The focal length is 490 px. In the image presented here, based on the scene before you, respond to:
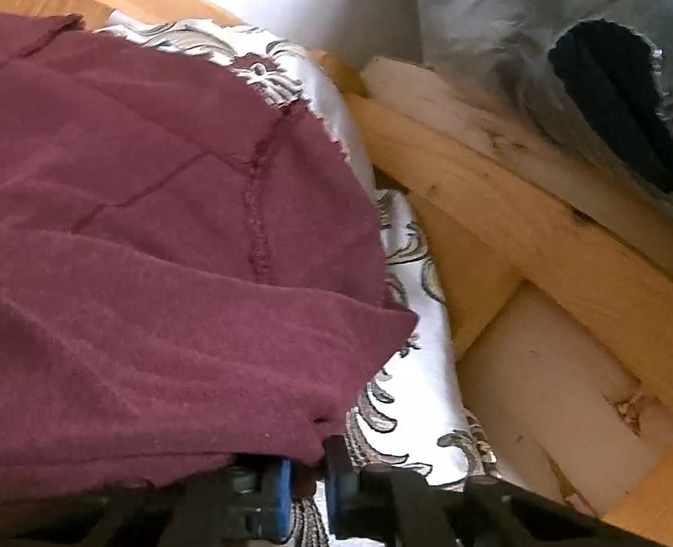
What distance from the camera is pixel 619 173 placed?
0.233 metres

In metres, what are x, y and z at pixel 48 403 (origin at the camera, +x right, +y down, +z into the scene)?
(-0.070, 0.030, 0.099)

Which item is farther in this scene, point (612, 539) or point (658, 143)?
point (658, 143)

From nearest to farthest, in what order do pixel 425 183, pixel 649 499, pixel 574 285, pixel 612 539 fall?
pixel 612 539 < pixel 649 499 < pixel 574 285 < pixel 425 183

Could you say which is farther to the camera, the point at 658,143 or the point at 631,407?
the point at 631,407

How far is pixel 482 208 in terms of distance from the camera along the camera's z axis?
0.324 m

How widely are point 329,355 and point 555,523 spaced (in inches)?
4.68

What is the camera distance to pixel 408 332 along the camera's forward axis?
25.8 centimetres

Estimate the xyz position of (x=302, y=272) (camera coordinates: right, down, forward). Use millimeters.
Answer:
(-17, 0, 245)

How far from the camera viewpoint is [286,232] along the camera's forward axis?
255 millimetres

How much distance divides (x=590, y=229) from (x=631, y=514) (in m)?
0.162

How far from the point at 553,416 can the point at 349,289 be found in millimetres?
145

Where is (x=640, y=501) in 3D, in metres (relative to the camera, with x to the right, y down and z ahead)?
(0.155, 0.107, 0.186)

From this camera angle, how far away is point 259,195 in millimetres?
263

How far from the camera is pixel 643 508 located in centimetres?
18.3

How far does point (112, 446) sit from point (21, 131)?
7.48 inches

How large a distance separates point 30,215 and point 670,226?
328 millimetres

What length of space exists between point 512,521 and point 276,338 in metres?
0.115

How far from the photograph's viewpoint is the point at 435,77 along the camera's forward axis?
464 mm

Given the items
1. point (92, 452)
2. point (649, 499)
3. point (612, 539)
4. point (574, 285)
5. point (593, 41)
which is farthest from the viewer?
point (574, 285)

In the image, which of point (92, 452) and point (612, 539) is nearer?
point (612, 539)

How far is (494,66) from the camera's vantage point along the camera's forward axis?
0.314 meters

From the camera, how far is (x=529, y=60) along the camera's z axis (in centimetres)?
27.1
